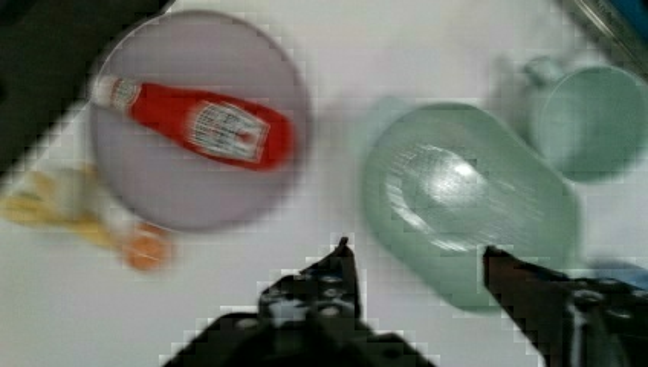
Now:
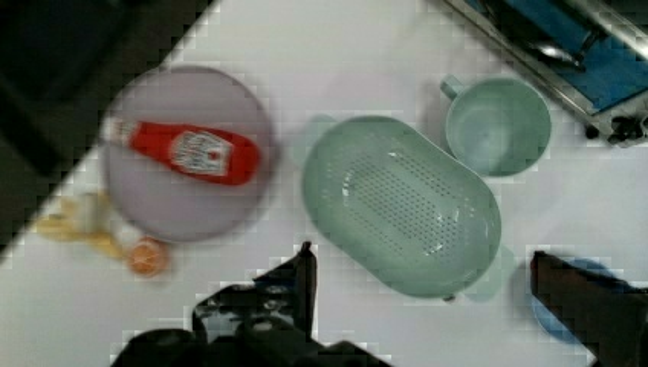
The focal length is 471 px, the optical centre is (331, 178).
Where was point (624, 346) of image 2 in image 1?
on the gripper
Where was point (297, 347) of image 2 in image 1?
on the gripper
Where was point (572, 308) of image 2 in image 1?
on the gripper
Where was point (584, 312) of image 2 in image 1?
on the gripper
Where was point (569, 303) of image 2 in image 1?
on the gripper
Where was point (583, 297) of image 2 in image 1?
on the gripper
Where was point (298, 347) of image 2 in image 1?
on the gripper
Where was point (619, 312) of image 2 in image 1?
on the gripper
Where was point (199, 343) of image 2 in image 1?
on the gripper
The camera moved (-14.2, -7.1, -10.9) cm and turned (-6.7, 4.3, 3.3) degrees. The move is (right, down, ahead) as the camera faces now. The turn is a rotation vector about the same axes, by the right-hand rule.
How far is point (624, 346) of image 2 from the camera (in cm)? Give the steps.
Same point in image 1: it moves with the camera, so can't triangulate
Depth ≈ 12.1 cm
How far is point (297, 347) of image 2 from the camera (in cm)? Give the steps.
Same point in image 1: it moves with the camera, so can't triangulate
Depth ≈ 9.4 cm
